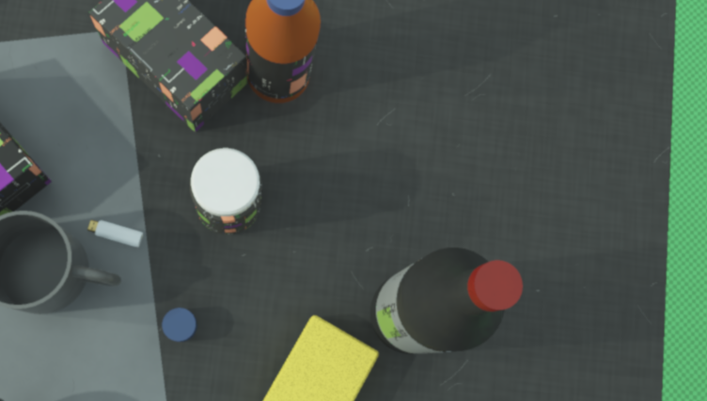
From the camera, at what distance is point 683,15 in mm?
1924

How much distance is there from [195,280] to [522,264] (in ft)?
1.02

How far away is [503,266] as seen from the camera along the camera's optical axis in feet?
1.75

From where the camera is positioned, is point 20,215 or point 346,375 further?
point 346,375

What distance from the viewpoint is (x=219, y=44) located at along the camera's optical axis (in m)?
0.77

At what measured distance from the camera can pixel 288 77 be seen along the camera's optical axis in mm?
773

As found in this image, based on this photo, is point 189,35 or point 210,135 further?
point 210,135

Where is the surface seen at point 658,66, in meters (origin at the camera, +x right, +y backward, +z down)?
(0.315, -0.901, -0.138)

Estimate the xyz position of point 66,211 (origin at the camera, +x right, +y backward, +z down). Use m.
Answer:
(-0.263, -0.805, 0.010)

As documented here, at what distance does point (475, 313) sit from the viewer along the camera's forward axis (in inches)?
22.52

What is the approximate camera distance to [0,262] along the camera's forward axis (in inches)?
30.94

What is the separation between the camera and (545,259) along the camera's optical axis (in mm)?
849

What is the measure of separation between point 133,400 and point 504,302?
1.310ft

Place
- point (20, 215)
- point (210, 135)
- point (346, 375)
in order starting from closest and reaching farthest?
point (20, 215), point (346, 375), point (210, 135)

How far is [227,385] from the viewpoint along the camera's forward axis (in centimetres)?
79.3

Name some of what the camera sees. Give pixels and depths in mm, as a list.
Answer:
- bottle [444, 302]: 597 mm
- jar [226, 191]: 718 mm
- box [170, 46]: 764 mm
- cylinder [180, 325]: 774 mm

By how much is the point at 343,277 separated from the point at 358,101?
0.567ft

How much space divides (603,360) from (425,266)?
0.975 feet
